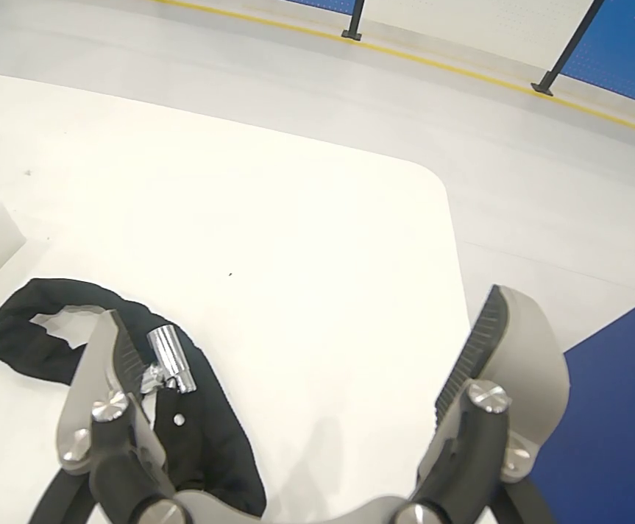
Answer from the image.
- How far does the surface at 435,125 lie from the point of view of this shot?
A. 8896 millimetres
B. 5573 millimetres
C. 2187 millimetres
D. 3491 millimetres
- C
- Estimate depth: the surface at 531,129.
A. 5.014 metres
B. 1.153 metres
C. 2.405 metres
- C
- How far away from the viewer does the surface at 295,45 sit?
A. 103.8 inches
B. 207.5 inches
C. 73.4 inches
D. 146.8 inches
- A
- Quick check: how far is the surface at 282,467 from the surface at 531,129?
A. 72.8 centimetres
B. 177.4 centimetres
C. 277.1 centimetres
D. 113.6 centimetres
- C
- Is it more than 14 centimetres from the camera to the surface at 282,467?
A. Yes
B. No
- A
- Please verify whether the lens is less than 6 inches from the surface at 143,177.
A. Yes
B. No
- B
